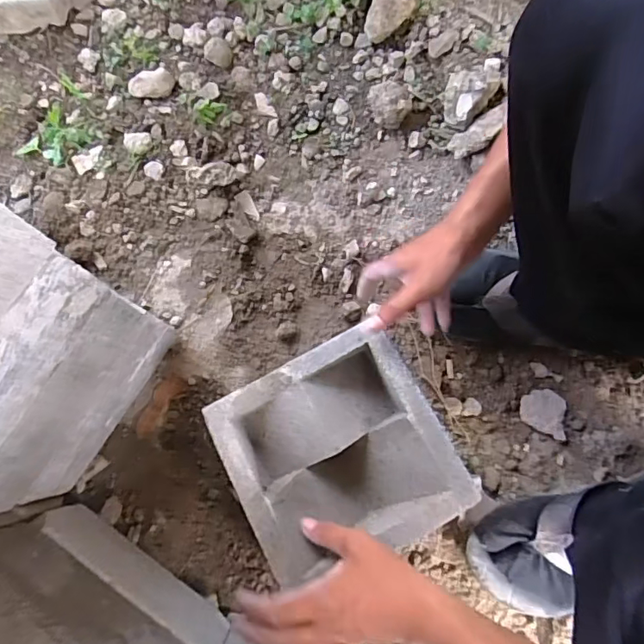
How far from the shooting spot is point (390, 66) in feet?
2.138

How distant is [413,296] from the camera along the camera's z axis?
48.7 centimetres

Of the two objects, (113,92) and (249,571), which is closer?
(249,571)

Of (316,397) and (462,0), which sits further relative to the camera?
(462,0)

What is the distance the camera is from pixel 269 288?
639 mm

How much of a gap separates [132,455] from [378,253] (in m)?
0.370

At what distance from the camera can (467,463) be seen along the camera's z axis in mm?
600

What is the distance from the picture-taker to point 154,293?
621 millimetres

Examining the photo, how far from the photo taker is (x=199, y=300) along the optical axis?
24.52 inches

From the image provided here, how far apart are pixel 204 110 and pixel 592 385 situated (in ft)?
1.920

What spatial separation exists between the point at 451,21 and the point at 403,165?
20.1cm

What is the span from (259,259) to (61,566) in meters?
0.369

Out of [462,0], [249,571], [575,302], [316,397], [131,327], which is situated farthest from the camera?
[462,0]

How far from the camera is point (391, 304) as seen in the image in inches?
19.42

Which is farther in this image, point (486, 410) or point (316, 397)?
point (486, 410)

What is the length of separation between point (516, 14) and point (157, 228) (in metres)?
0.532

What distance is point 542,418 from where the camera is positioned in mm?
599

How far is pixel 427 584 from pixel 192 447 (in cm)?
29.2

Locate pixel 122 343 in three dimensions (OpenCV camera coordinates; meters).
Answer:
(-0.182, 0.018, 0.469)

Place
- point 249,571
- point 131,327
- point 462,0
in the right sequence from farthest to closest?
1. point 462,0
2. point 249,571
3. point 131,327

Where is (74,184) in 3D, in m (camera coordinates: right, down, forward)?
(-0.307, -0.172, 0.618)

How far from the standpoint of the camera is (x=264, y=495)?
1.637 ft

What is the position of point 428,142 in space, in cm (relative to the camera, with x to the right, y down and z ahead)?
(13.8, -23.5, 64.8)
